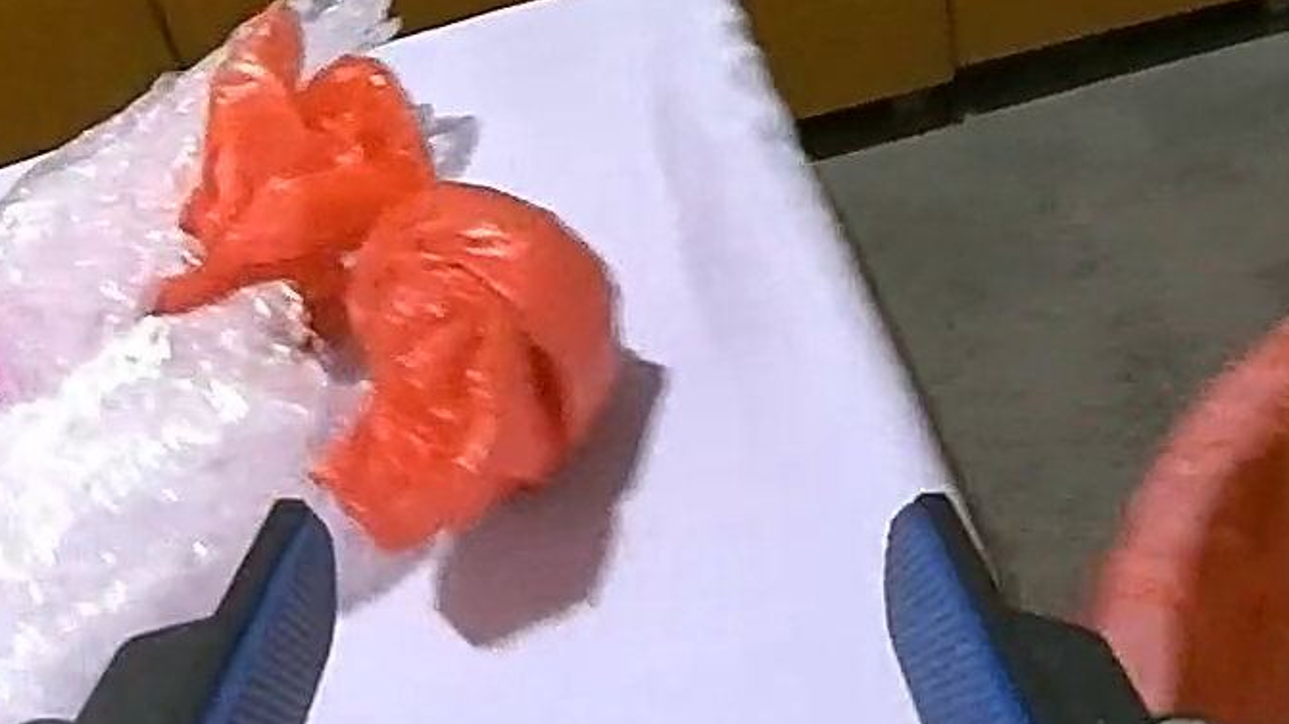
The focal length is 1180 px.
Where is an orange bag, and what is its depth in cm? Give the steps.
Location: (463, 383)
Opposite edges: (351, 356), (612, 395)
Span in the image = √((612 - 351)² + (395 - 356)²) = 264 px
Physical span ≈ 5.4 cm
Distance from the camera = focal length × physical span / span in the image = 1180 × 5.4 / 264 = 24.1 cm
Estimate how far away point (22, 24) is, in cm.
105.0
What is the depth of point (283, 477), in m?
0.233
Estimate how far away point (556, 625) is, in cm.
23.0
